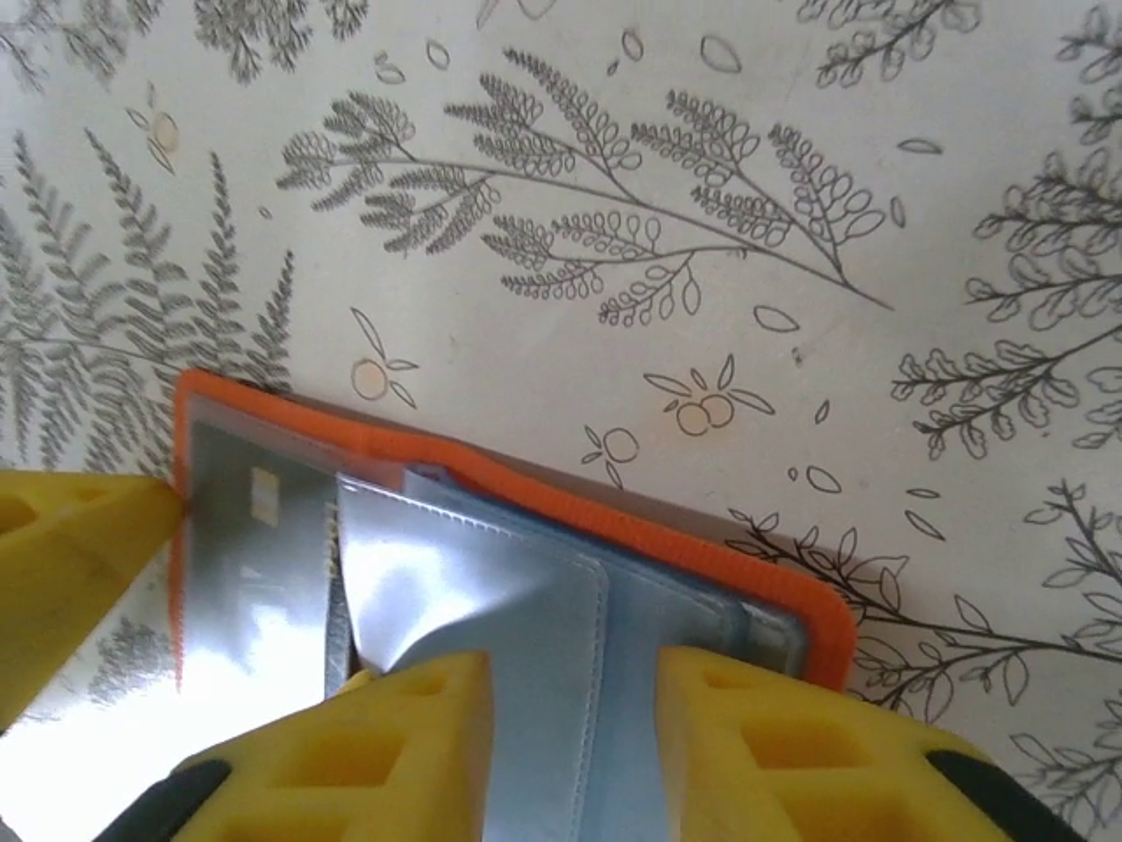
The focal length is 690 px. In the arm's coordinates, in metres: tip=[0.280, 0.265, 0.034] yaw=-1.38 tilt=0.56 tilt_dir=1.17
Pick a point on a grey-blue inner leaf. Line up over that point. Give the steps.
Grey-blue inner leaf: at (526, 579)
Where the gripper would land: (609, 646)
Gap right in the picture ≈ -0.015 m
Gap up in the picture ≈ 0.008 m
Picture right, in the arm's axes = (cos(yaw), sin(yaw)) = (cos(-1.38), sin(-1.38)) = (0.190, -0.982)
Picture up, in the arm's axes = (-sin(yaw), cos(yaw)) = (0.982, 0.190)
Move = gap right * picture right + gap up * picture up = -0.015 * (0.190, -0.982) + 0.008 * (0.982, 0.190) = (0.005, 0.016) m
Goal = tip + move = (0.280, 0.265) + (0.005, 0.016) = (0.285, 0.281) m
Distance to move = sqrt(0.005^2 + 0.016^2) = 0.017 m
Already lined up (within 0.02 m)? 0.017 < 0.02, so yes
